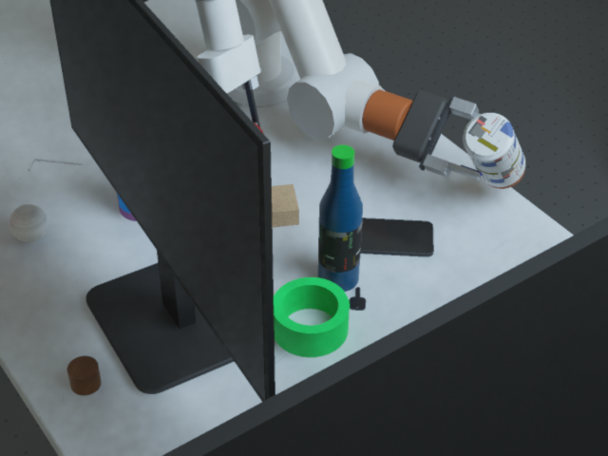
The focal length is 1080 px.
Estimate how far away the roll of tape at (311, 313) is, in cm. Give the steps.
Physical size ≈ 11.3 cm
Opposite edges: (311, 277), (311, 356)
Size in pixels = 356 - 277 = 79 px
Distance from the camera = focal length * physical size / size in pixels = 1080 * 11.3 / 79 = 154.5 cm
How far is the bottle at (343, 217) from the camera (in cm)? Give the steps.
Physical size ≈ 5.8 cm
Opposite edges: (320, 217), (362, 218)
Size in pixels = sqrt((362 - 320)^2 + (218 - 217)^2) = 42 px
Distance from the camera = focal length * physical size / size in pixels = 1080 * 5.8 / 42 = 149.1 cm
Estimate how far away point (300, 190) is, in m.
1.713
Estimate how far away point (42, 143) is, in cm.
179.9
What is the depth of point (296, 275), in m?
1.570
